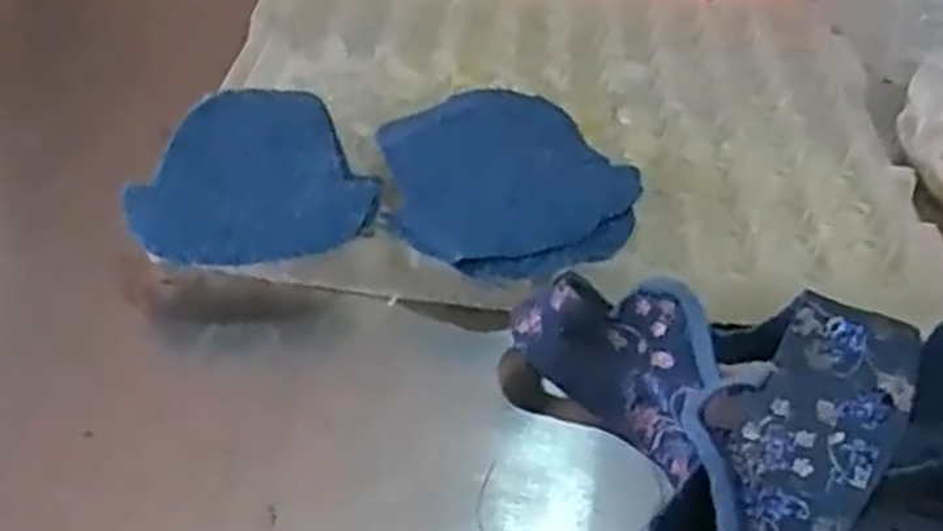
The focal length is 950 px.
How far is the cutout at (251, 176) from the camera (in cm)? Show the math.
Edge pixels: (125, 189), (380, 191)
Physical size ≈ 14.5 cm
Apparent size = √((380 - 125)² + (191 - 189)²) = 255 px
Depth = focal length · physical size / apparent size = 950 · 14.5 / 255 = 54.0 cm
